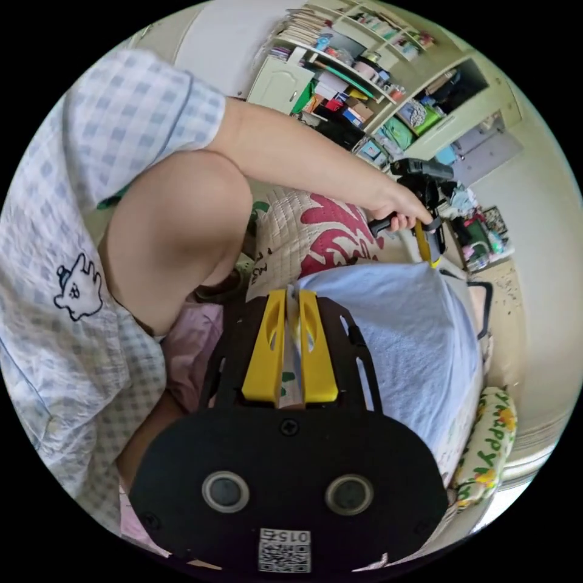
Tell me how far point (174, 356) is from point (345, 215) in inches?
18.55

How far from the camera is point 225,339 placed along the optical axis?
0.081m

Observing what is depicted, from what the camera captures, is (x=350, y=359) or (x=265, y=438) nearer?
(x=265, y=438)

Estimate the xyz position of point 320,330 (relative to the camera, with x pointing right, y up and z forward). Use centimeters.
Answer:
(1.5, -1.9, 8.6)

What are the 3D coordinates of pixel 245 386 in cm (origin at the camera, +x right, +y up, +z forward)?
(-1.8, -3.7, 6.1)

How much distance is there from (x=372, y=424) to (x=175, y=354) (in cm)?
44.1

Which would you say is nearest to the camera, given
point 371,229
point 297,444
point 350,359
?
point 297,444

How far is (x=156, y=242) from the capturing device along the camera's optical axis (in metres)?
0.148

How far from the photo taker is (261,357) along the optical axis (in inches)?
2.86

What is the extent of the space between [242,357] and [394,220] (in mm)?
321

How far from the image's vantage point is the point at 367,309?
0.187 meters

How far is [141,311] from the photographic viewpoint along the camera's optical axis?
0.193 meters

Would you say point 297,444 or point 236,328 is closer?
point 297,444

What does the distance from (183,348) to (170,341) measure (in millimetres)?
40

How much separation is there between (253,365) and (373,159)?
9.069ft

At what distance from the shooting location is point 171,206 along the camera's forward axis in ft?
0.444

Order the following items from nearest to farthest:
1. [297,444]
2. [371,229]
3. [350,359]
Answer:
1. [297,444]
2. [350,359]
3. [371,229]

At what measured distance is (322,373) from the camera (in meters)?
0.066

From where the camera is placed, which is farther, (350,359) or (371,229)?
(371,229)

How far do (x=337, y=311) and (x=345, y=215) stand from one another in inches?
8.83

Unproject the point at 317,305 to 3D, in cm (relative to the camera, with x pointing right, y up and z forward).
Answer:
(1.6, -0.7, 10.3)

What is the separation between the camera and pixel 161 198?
12.5cm

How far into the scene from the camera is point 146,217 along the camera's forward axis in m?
0.126
